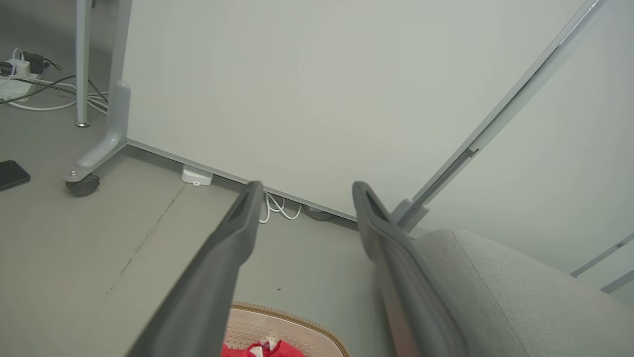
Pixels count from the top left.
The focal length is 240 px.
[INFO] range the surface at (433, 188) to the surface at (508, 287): 424 millimetres.
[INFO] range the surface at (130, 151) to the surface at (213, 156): 282 millimetres.
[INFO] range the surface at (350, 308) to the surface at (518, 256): 474 millimetres.
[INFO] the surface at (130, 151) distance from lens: 756 millimetres.
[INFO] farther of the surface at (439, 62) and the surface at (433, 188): The surface at (433, 188).
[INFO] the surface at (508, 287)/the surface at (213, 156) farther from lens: The surface at (213, 156).
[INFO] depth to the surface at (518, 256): 623 millimetres.
